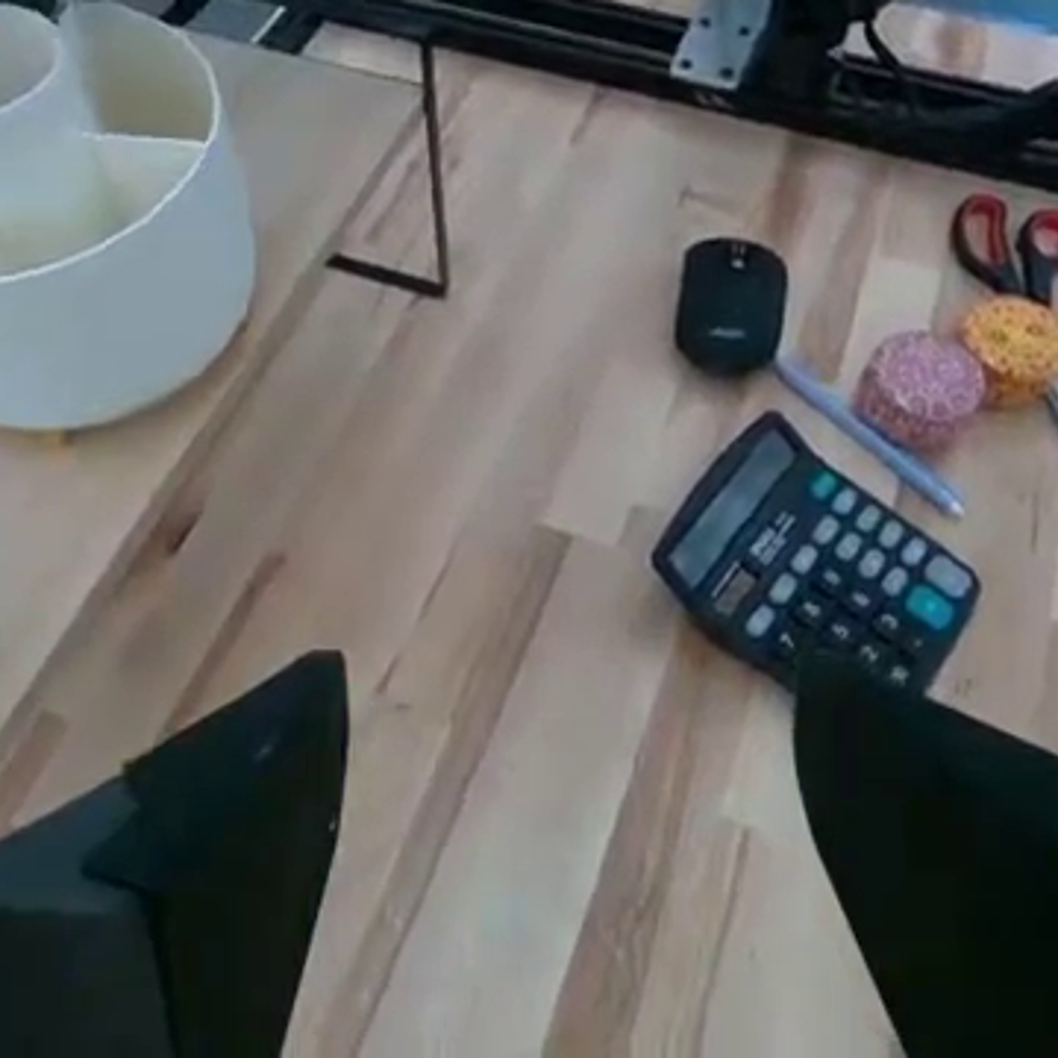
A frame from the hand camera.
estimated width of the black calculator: 14.6 centimeters
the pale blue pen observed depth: 57.3 centimeters
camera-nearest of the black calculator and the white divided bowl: The white divided bowl
